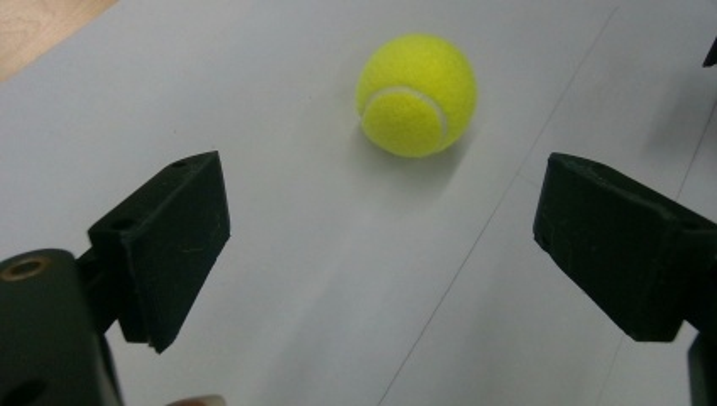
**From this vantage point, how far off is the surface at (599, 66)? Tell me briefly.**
Maybe 27.0 cm.

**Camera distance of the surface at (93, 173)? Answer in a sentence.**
The surface at (93, 173) sits about 21.3 cm away.

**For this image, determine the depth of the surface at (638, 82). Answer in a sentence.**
The camera is 26.7 cm from the surface at (638, 82).

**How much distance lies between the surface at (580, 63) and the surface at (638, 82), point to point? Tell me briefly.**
Around 4.3 cm, point to point.

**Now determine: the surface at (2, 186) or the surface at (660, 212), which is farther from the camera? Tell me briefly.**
Looks like the surface at (2, 186).

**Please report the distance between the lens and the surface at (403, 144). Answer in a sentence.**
That's 19.4 cm.

